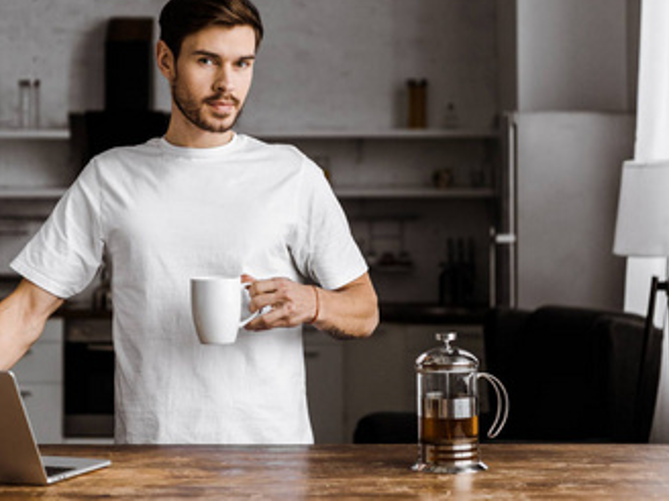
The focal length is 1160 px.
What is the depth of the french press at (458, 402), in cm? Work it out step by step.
Edges: (454, 331), (454, 473)
Real span ≈ 21.0 cm
Span in the image = 473 - 331 = 142 px
Distance = focal length × real span / span in the image = 1160 × 21.0 / 142 = 171.5 cm
